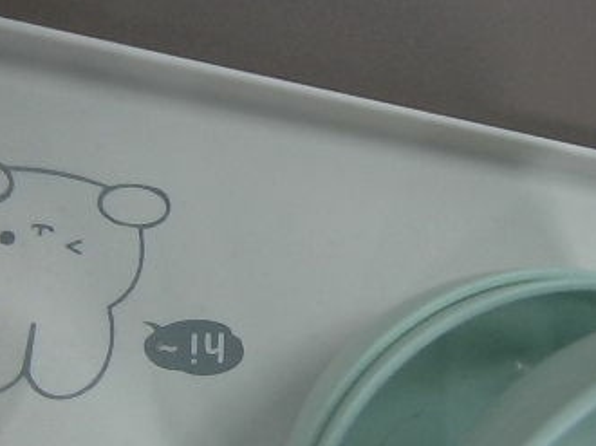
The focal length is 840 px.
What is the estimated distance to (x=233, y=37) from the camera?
239 mm

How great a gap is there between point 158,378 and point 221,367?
0.72 inches

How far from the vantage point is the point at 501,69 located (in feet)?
0.856

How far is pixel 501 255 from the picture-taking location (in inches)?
10.46

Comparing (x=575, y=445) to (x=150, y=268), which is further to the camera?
(x=150, y=268)

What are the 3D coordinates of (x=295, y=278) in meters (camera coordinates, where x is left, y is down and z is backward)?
(0.001, 0.017, -0.250)

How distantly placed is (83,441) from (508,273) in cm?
13.5

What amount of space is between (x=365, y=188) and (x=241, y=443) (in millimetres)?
84

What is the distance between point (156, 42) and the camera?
23.4 centimetres

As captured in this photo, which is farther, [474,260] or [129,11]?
[474,260]

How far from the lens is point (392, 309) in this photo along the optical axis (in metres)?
0.256

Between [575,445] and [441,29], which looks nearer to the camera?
[575,445]

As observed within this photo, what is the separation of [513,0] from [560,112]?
0.039 meters

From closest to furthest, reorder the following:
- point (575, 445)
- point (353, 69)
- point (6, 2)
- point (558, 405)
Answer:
point (558, 405) < point (575, 445) < point (6, 2) < point (353, 69)

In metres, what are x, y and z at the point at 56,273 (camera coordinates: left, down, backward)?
(0.066, 0.014, -0.233)

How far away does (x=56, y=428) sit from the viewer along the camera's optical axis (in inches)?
9.31

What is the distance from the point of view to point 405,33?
25.2cm

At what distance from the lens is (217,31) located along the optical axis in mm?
238

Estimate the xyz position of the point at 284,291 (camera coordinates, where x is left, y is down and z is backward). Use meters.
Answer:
(0.004, 0.020, -0.249)

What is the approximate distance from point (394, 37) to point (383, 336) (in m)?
0.090

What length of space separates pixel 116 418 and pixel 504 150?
0.461ft

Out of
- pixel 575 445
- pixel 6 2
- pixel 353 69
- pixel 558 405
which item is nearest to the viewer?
pixel 558 405

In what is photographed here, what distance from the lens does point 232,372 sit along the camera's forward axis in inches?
9.76
